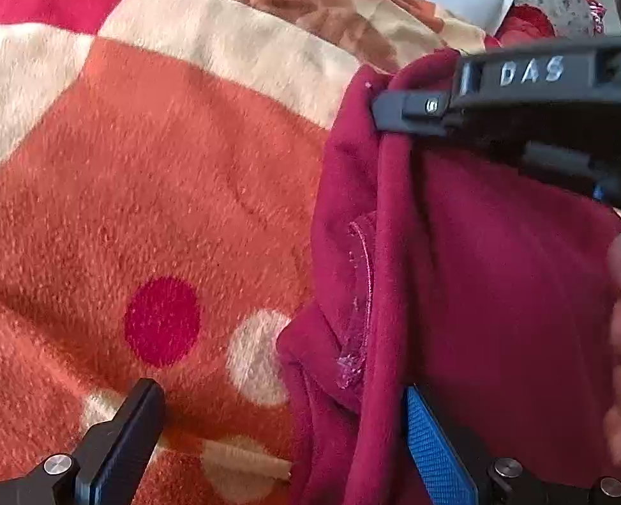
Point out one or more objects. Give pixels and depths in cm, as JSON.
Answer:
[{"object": "dark maroon garment", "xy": [497, 309], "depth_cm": 13.7}]

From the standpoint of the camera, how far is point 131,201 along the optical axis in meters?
0.140

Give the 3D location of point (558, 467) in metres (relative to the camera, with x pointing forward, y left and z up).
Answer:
(0.115, -0.100, -0.080)

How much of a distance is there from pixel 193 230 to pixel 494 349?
124mm

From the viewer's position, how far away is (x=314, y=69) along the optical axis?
0.622 ft

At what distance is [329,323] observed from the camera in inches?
5.42

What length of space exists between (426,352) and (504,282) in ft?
0.159

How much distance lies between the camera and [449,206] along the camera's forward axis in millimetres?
150

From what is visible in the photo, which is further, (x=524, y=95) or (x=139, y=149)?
(x=139, y=149)

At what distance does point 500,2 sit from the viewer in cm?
62.3

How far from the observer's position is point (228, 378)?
126 millimetres

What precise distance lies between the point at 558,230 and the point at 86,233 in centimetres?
21.1

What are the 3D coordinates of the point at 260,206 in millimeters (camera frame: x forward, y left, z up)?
(165, 21, 20)

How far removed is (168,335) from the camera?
0.125 m

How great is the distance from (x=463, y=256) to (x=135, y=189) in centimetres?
13.0

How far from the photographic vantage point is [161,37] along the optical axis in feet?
0.535

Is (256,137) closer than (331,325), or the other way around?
(331,325)

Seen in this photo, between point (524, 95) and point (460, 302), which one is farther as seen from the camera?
point (460, 302)
